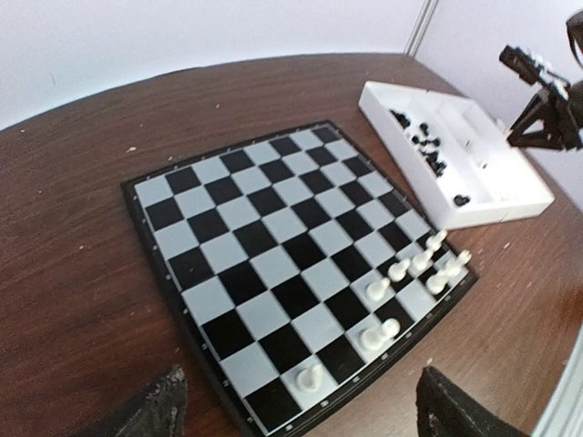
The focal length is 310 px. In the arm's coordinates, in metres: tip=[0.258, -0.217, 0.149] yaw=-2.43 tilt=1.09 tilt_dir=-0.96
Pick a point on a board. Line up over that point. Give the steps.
Board: at (268, 232)
Going straight down, the gripper lands at: (269, 408)
Error right in the picture: about -0.009 m
Error up in the picture: about 0.152 m
Picture right, in the arm's axes = (cos(yaw), sin(yaw)) = (cos(-2.43), sin(-2.43)) = (-0.757, -0.653)
Picture up, in the arm's axes = (-sin(yaw), cos(yaw)) = (0.653, -0.757)
Move = error right * picture right + error up * picture up = -0.009 * (-0.757, -0.653) + 0.152 * (0.653, -0.757) = (0.106, -0.109) m
Goal = tip + move = (0.258, -0.217) + (0.106, -0.109) = (0.364, -0.326) m
Distance to move = sqrt(0.106^2 + (-0.109)^2) = 0.152 m
Lined up before moving (within 0.02 m)? 0.152 >= 0.02, so no
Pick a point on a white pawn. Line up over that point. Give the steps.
White pawn: at (397, 270)
Going straight down, the gripper lands at: (269, 408)
Error right in the picture: about 0.112 m
Error up in the picture: about 0.120 m
Picture right, in the arm's axes = (cos(yaw), sin(yaw)) = (cos(-2.43), sin(-2.43)) = (-0.757, -0.653)
Picture up, in the arm's axes = (-sin(yaw), cos(yaw)) = (0.653, -0.757)
Move = error right * picture right + error up * picture up = 0.112 * (-0.757, -0.653) + 0.120 * (0.653, -0.757) = (-0.006, -0.164) m
Goal = tip + move = (0.258, -0.217) + (-0.006, -0.164) = (0.252, -0.381) m
Distance to move = sqrt((-0.006)^2 + (-0.164)^2) = 0.164 m
Lined up before moving (within 0.02 m)? 0.164 >= 0.02, so no
